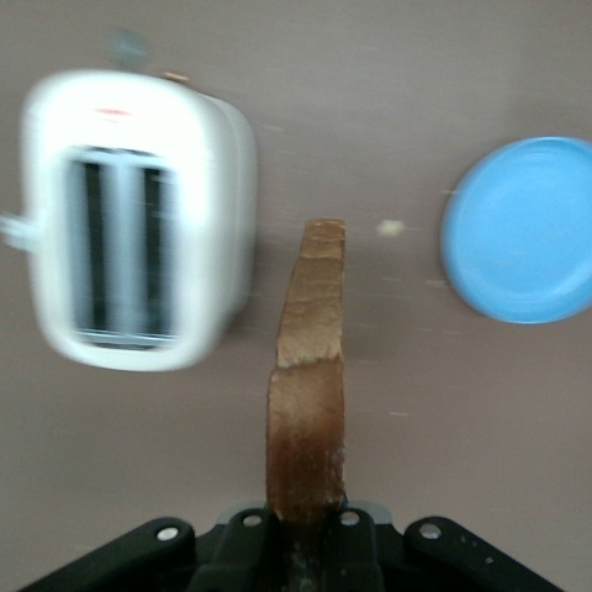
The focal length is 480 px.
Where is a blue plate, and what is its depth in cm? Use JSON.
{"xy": [542, 221], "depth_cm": 51.4}
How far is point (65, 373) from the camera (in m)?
0.545
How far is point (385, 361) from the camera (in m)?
0.562
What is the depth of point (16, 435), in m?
0.565
